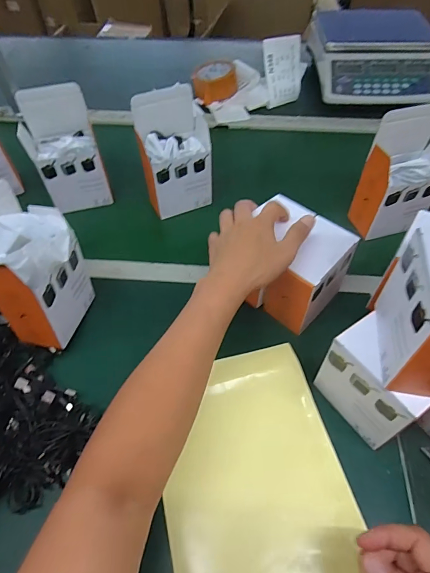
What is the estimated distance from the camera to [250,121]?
79.9 cm

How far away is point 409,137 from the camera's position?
0.541 meters

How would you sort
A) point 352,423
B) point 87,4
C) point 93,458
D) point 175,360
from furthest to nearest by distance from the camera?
point 87,4 > point 352,423 > point 175,360 > point 93,458

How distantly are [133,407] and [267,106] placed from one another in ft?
2.438

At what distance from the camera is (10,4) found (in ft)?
7.146

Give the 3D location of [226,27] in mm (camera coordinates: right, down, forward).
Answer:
(50, -1130, 1622)

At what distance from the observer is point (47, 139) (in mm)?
602

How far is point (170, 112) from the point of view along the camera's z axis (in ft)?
1.899

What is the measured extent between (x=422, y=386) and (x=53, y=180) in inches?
22.93

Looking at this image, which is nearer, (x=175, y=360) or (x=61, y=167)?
(x=175, y=360)

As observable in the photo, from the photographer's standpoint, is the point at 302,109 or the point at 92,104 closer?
the point at 302,109

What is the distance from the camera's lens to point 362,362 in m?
0.357

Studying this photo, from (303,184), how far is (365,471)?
2.162 feet

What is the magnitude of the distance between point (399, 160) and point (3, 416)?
63.8 centimetres

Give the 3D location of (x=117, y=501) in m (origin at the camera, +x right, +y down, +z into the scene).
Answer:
(-0.071, 0.156, 0.269)

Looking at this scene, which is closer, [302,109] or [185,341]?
[185,341]

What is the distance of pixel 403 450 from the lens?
1.348ft

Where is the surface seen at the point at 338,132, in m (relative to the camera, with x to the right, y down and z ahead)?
(0.265, -0.330, 0.797)

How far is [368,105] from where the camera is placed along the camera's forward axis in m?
0.801

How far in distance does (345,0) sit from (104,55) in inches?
56.92

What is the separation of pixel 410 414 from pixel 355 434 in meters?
0.111

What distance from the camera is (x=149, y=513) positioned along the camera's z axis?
283mm

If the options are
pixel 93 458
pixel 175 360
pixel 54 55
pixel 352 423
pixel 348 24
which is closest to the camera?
pixel 93 458
